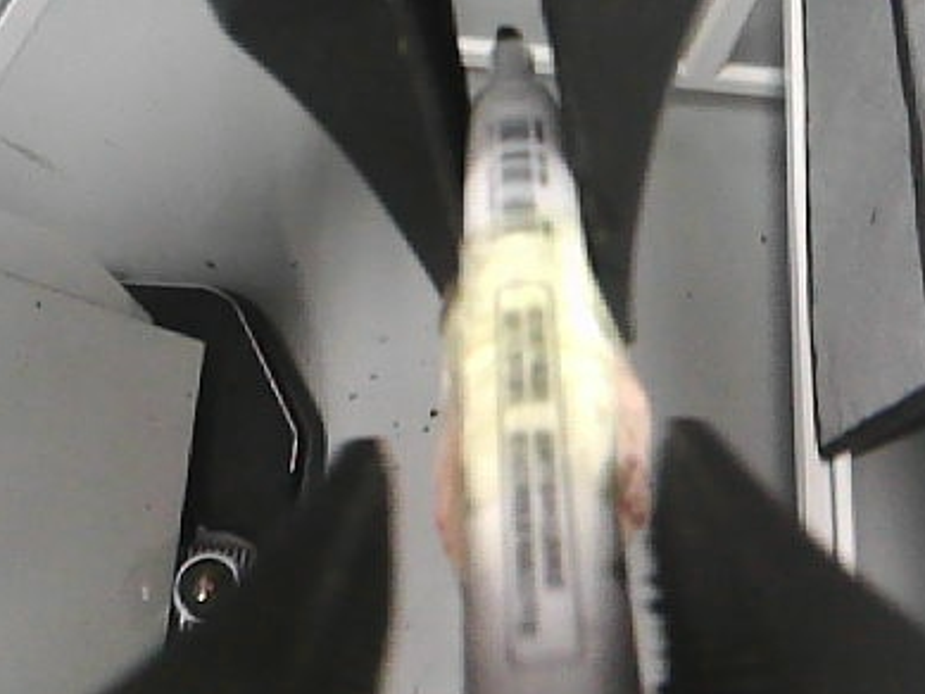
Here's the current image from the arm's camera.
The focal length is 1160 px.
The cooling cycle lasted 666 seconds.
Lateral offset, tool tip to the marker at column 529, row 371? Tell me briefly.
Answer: Around 0.001m left.
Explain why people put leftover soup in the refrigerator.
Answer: Keeping it cold slows the growth of bacteria, so it stays safe to eat for longer.
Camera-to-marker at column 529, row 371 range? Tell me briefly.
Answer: About 0.110m.
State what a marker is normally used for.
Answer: Writing or drawing
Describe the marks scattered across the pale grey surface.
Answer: Small dark specks
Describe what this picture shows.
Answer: A blurry, pen-shaped object with printing on it is held upright between dark gripper parts, above a pale grey speckled surface.
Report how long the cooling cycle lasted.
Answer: The cooling cycle lasted 666 seconds.
